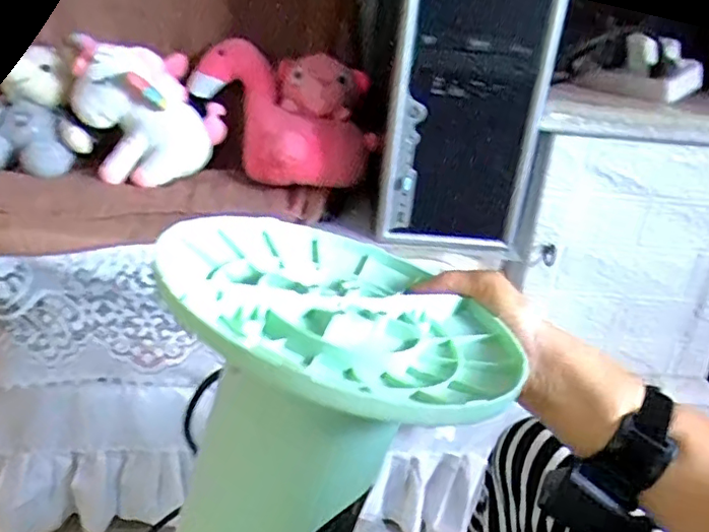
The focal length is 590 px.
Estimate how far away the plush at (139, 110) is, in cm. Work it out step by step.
Endpoints: (71, 110), (225, 110)
Actual size: about 21.3 cm
Size in the image = 225 - 71 = 154 px
Distance from the camera = focal length * actual size / size in the image = 590 * 21.3 / 154 = 81.6 cm
